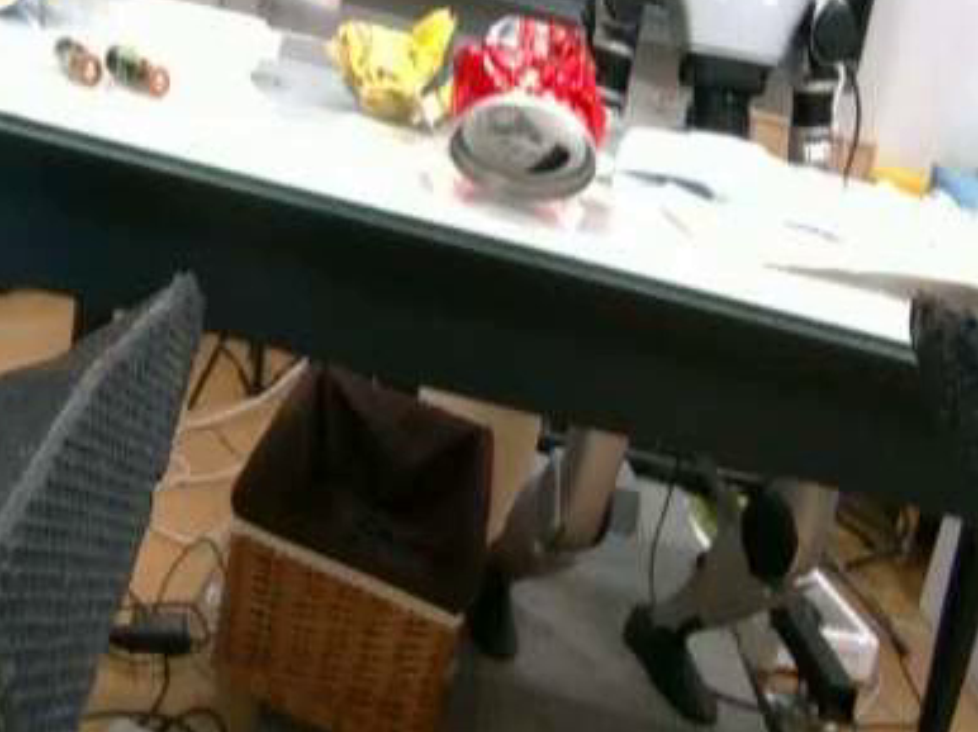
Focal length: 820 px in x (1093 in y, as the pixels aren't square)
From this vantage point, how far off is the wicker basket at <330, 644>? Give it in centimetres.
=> 103.2
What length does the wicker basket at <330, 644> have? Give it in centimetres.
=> 29.6
